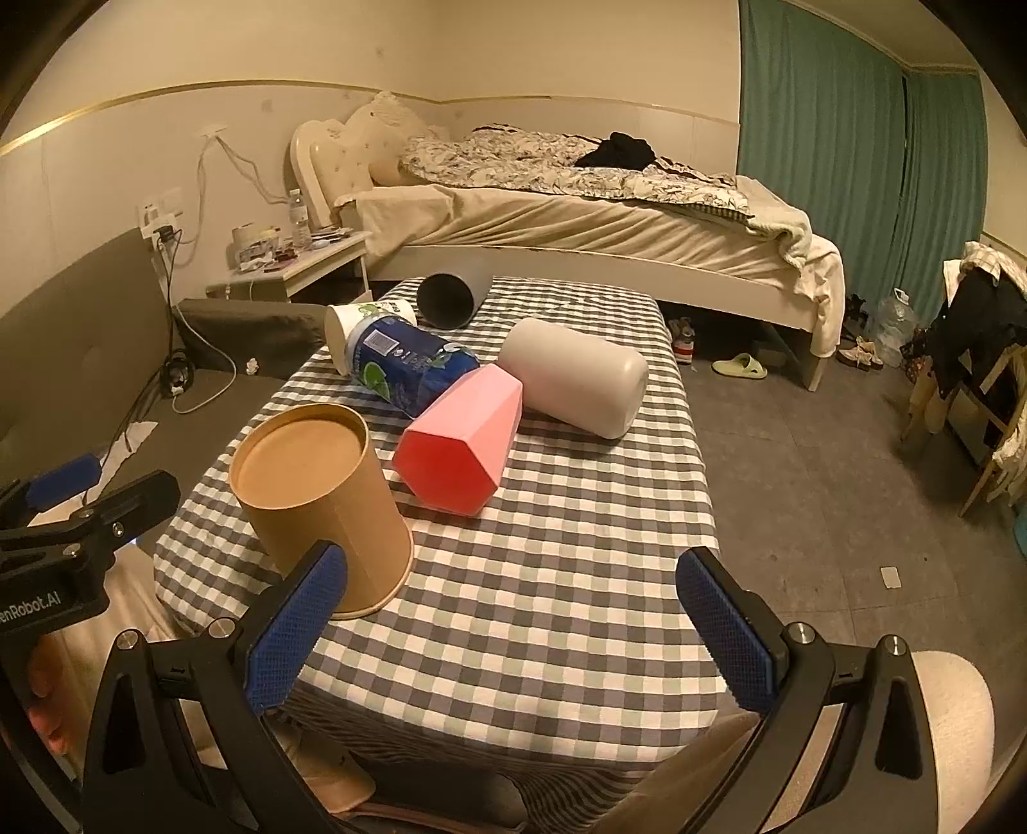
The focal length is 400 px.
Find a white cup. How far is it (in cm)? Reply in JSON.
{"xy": [578, 376], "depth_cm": 27.1}
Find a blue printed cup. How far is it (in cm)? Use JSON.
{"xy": [411, 369], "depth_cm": 27.1}
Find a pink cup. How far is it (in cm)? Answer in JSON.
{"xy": [463, 437], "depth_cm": 21.1}
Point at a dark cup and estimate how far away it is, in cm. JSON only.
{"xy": [447, 299], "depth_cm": 43.6}
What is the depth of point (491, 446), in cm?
22.7
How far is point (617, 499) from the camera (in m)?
0.253
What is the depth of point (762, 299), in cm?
113.0
